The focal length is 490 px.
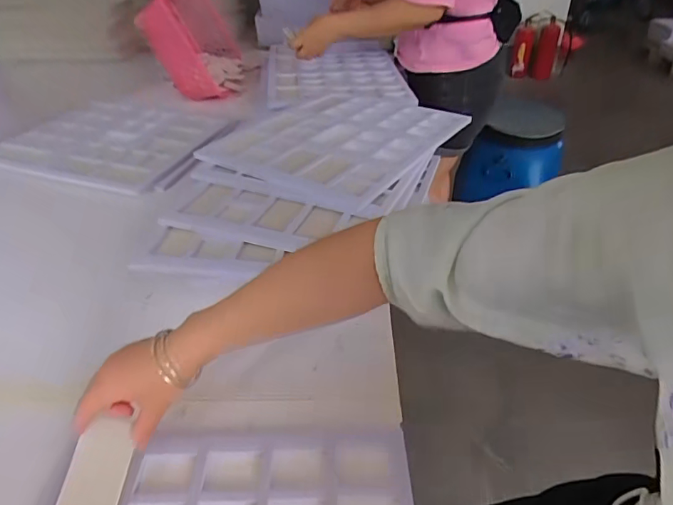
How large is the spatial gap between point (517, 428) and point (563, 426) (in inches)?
4.70

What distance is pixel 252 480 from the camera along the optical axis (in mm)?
477

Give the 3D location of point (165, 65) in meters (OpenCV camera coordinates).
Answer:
(-0.454, -0.496, 1.313)

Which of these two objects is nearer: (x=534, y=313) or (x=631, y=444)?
(x=534, y=313)

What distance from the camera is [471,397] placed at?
1436 mm

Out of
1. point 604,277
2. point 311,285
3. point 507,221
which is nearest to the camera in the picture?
point 604,277

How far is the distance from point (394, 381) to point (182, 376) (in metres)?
0.243

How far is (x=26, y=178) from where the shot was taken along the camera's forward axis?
3.019ft

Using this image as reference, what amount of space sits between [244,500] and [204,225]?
1.308ft

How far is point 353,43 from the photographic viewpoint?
1.396 meters

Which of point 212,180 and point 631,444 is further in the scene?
point 631,444

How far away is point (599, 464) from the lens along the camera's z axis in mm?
1300

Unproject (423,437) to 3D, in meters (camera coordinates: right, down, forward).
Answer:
(0.249, 0.527, 1.404)

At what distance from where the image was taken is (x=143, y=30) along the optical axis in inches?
48.36

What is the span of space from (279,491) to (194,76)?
108.4 cm

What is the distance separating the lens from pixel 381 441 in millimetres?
512

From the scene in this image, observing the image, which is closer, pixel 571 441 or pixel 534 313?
pixel 534 313

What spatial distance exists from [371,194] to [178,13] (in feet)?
3.705

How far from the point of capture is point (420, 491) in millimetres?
1297

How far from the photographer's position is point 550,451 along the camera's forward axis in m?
1.332

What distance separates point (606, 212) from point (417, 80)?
3.897 ft

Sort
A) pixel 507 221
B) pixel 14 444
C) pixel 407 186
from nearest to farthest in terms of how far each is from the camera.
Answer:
pixel 507 221, pixel 14 444, pixel 407 186

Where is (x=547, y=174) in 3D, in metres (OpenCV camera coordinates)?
(0.753, -0.279, 1.763)
